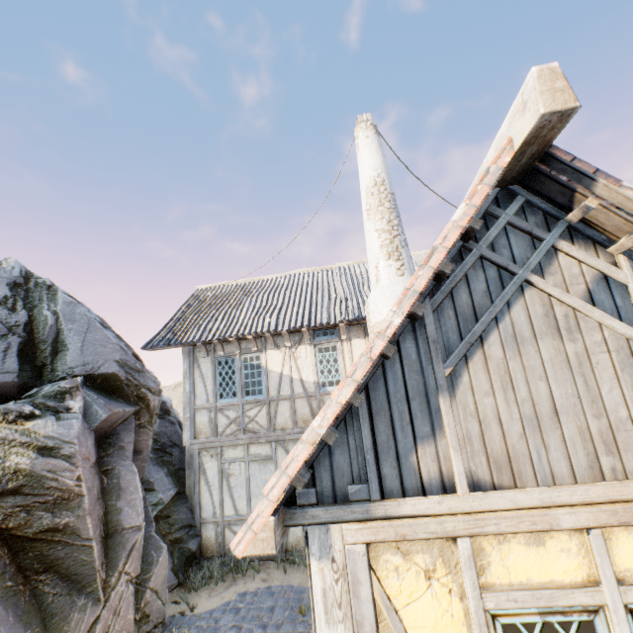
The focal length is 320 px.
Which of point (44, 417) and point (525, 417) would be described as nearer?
point (525, 417)

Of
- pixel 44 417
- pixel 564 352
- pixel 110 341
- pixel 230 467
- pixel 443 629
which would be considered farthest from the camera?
pixel 230 467

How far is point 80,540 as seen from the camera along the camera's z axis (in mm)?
4445

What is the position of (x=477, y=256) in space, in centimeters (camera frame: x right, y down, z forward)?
(137, -51, 270)

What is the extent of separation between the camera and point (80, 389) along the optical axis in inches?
209

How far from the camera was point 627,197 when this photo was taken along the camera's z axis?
2.29 meters

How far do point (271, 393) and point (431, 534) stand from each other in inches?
281

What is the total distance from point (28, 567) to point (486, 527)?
5628 millimetres

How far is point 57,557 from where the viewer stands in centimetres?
433

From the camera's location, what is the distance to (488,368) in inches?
99.3

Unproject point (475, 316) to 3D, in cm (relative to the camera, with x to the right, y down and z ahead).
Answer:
(132, 0, 262)

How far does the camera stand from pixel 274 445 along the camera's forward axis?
28.5 feet

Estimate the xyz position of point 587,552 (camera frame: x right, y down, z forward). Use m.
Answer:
(1.85, 1.61, 2.15)

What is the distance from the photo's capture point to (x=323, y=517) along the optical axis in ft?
7.81

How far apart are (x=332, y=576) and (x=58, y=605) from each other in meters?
4.44

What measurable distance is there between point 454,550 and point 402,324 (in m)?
1.66

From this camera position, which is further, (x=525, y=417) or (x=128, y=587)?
(x=128, y=587)

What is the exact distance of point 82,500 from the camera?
451 cm

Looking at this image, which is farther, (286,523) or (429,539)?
(286,523)

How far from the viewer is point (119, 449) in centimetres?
584

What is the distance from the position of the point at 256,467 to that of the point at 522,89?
9.13 meters

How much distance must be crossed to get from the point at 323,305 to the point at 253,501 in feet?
19.0

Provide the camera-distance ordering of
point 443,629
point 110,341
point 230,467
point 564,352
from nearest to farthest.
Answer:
1. point 443,629
2. point 564,352
3. point 110,341
4. point 230,467
